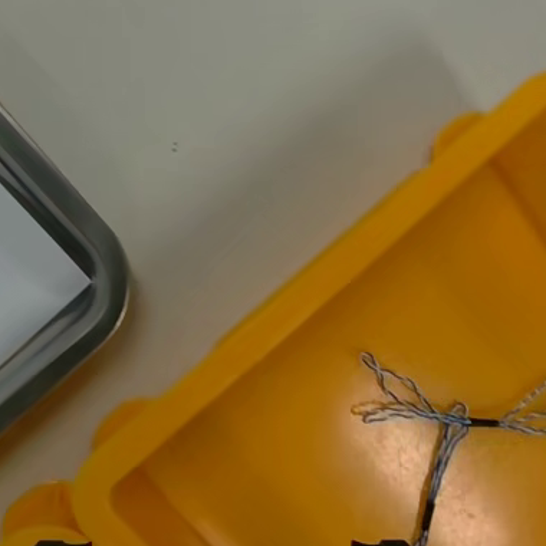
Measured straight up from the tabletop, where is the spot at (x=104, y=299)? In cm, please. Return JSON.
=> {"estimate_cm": 2.1}
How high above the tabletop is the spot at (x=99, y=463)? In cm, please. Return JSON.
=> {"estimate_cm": 6.6}
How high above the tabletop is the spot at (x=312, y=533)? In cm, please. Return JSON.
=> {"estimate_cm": 0.0}
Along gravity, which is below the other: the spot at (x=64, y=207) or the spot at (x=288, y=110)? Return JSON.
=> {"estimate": "spot at (x=288, y=110)"}
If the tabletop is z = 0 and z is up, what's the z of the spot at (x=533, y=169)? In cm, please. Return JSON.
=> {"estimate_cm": 1.9}
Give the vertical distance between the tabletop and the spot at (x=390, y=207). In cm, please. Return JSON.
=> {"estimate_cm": 6.4}
